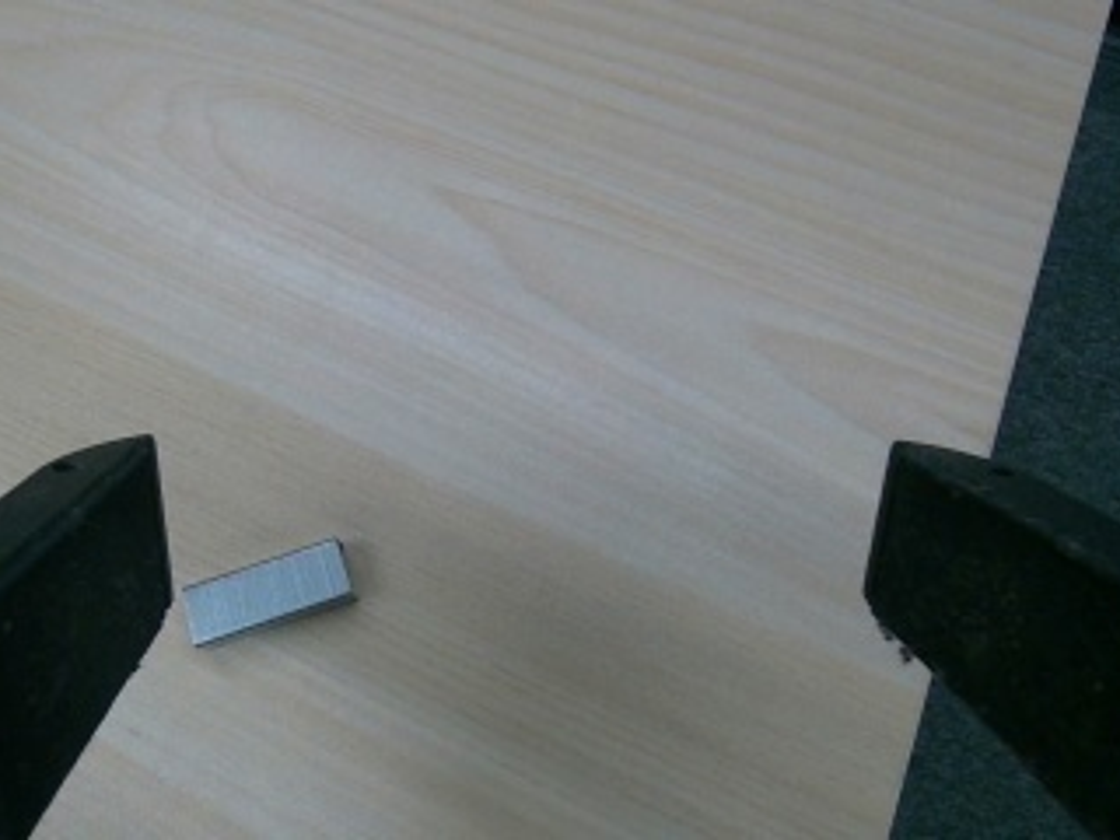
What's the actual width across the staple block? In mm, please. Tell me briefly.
Just about 12 mm.
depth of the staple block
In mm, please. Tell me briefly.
About 155 mm.
